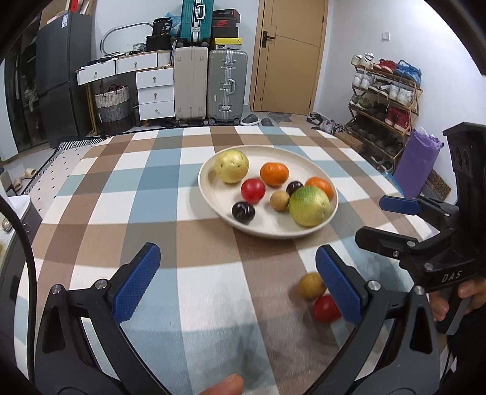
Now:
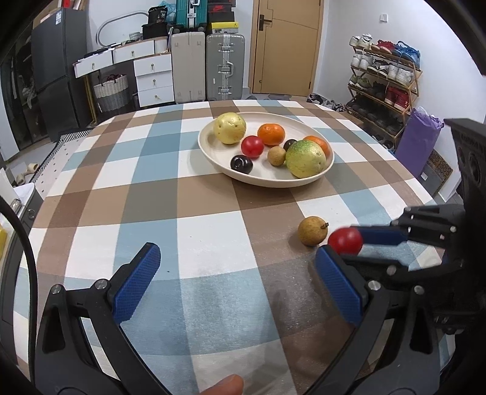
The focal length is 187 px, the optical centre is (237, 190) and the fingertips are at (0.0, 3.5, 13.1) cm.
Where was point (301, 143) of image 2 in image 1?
[306, 191]
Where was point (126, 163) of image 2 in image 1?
[123, 197]
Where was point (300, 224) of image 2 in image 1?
[301, 280]
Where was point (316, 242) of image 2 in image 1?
[315, 297]
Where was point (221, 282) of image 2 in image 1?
[222, 336]
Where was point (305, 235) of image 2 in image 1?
[305, 292]
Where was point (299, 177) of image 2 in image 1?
[303, 226]
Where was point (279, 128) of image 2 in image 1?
[283, 168]
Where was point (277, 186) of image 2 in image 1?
[280, 237]
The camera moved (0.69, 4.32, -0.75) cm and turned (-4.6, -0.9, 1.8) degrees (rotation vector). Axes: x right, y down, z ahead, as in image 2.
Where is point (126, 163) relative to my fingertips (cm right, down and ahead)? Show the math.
In image 1: (123, 197)
Lens distortion: too large to triangulate
Depth ≈ 28.7 cm
Right of the camera ≈ -19.6 cm
Down from the camera ≈ -4.7 cm
From the fingertips = (right, down, depth) − fingertips = (-19.6, -4.7, 28.7) − (0.0, 3.5, 13.1) = (-19.6, -8.2, 15.6) cm
Is that point where the fingertips would close? no
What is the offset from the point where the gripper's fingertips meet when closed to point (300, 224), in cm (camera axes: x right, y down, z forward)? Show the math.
In image 1: (301, 280)
Lens distortion: too large to triangulate
Depth ≈ 18.7 cm
Right of the camera ≈ 6.7 cm
Down from the camera ≈ 3.6 cm
From the fingertips = (right, down, depth) − fingertips = (6.7, 3.6, 18.7) − (0.0, 3.5, 13.1) = (6.7, 0.1, 5.6) cm
Is that point where the fingertips would close? no
